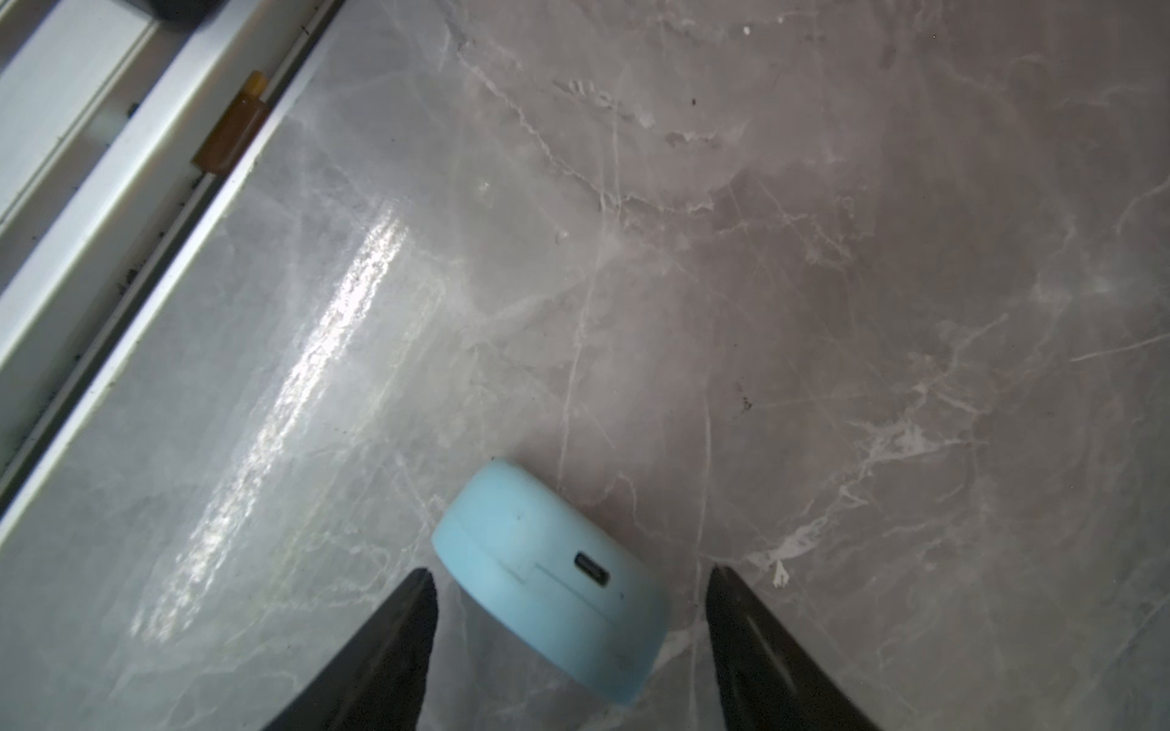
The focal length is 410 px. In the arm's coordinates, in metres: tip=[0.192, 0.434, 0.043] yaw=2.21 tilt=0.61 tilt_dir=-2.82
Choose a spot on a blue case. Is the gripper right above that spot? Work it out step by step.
Blue case: pixel (534, 561)
Going straight down, the gripper lands at: (567, 587)
Offset right in the picture ≈ -0.009 m
Offset up in the picture ≈ 0.009 m
Picture right, in the arm's axes = (cos(yaw), sin(yaw)) = (cos(2.21), sin(2.21)) = (-0.597, 0.803)
Picture up, in the arm's axes = (-sin(yaw), cos(yaw)) = (-0.803, -0.597)
Move = offset right · picture right + offset up · picture up = -0.009 · (-0.597, 0.803) + 0.009 · (-0.803, -0.597) = (-0.002, -0.013) m
New position = tip + move = (0.192, 0.434) + (-0.002, -0.013) = (0.190, 0.421) m
Distance to move = √((-0.002)² + (-0.013)²) = 0.013 m
Lined up (within 0.02 m)? 0.013 < 0.02, so yes
